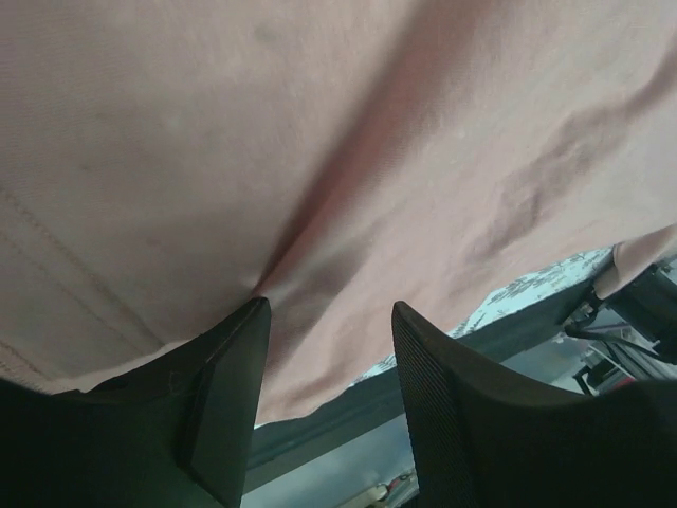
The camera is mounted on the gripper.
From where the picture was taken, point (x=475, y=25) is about 11 cm away.
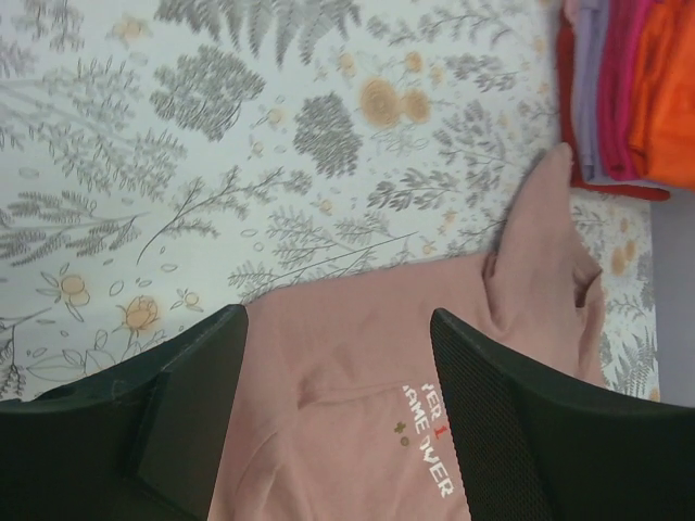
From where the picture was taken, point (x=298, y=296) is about 30 cm away.
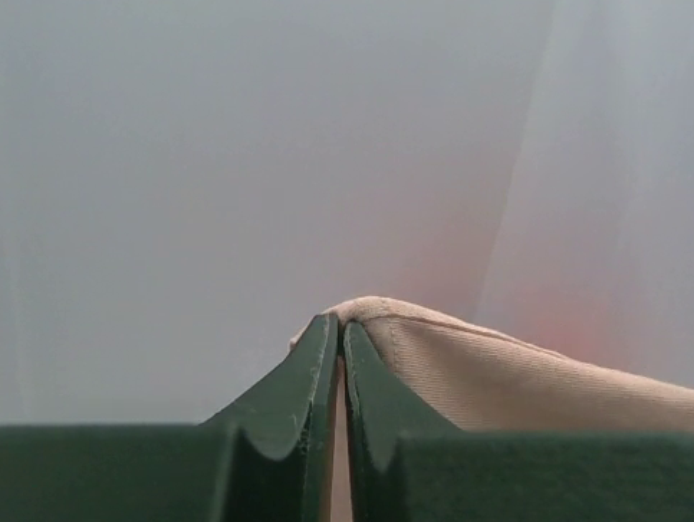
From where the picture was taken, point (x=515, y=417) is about 17 cm away.
